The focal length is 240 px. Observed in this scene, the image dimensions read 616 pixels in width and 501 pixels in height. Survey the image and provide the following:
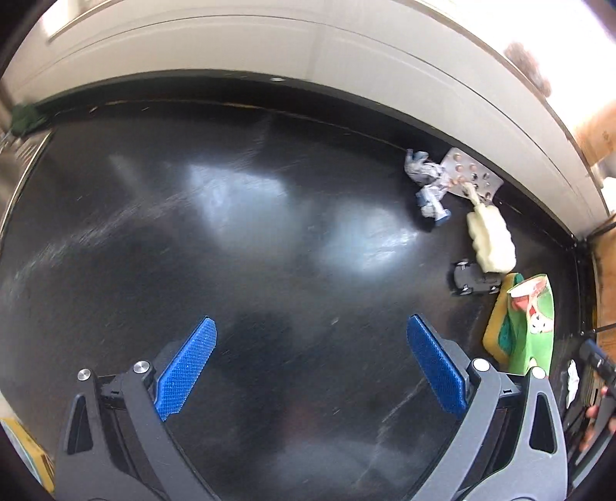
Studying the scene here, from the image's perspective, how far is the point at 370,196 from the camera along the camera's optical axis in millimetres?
230

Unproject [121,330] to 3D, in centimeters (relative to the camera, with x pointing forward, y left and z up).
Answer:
(14.0, 15.3, -6.5)

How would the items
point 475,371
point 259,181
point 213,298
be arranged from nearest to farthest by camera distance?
1. point 475,371
2. point 213,298
3. point 259,181

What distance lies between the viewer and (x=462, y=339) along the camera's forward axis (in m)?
0.199

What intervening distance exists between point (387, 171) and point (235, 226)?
0.177m

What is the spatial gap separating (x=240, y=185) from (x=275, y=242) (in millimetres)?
65

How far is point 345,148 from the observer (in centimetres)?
24.9

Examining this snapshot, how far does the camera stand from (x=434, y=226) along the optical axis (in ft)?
0.777

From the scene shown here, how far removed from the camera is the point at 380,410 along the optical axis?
0.163 m

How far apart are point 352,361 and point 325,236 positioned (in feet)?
0.359

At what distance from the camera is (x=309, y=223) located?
20.6cm

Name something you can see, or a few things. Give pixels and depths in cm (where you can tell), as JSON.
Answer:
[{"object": "small black toy car", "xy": [472, 283], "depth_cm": 21.4}, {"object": "black countertop", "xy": [238, 238], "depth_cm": 18.8}, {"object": "yellow-green sponge", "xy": [494, 327], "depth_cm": 19.0}, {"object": "white tiled wall", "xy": [269, 42]}, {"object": "crumpled wrapper", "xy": [424, 180], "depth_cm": 22.9}, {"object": "green snack bag", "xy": [533, 323]}]

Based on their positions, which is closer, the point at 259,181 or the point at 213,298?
the point at 213,298

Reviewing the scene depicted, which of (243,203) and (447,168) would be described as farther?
(447,168)

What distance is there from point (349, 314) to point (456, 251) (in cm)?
15.2

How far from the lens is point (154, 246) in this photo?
170mm

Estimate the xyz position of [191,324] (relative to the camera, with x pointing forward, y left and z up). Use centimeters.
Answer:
(15.7, 8.9, -5.6)

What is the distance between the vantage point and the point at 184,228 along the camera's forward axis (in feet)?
0.590
